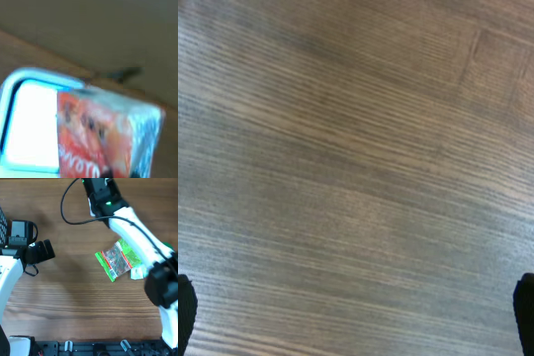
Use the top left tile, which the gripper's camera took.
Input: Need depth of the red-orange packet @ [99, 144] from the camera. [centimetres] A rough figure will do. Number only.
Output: 10
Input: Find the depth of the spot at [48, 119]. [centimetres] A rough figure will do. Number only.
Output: 22
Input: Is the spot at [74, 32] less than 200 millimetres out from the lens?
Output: nope
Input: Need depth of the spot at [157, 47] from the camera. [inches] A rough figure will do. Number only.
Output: 11
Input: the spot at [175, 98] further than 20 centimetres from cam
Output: yep
